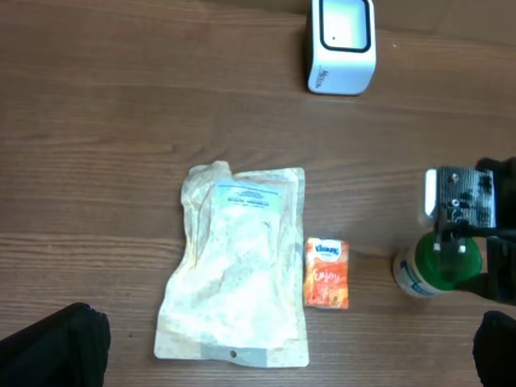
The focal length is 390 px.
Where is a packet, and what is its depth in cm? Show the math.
Location: (325, 289)
Edge pixels: (326, 240), (326, 307)
Apparent span = 307 - 240 = 67 px
True span ~ 7.4 cm
Depth = focal length * true span / apparent span = 390 * 7.4 / 67 = 43.1 cm
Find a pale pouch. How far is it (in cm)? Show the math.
Location: (231, 318)
Edge pixels: (230, 360), (247, 171)
Apparent span = sqrt((247 - 230)**2 + (360 - 171)**2) = 190 px
True span ~ 21.2 cm
Depth = focal length * true span / apparent span = 390 * 21.2 / 190 = 43.5 cm
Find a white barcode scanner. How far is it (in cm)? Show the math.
Location: (341, 18)
Edge pixels: (307, 41), (375, 41)
Apparent span = 375 - 307 = 68 px
True span ~ 9.2 cm
Depth = focal length * true span / apparent span = 390 * 9.2 / 68 = 52.8 cm
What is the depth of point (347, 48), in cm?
52.3
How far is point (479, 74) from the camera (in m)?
0.649
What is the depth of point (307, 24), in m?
0.567
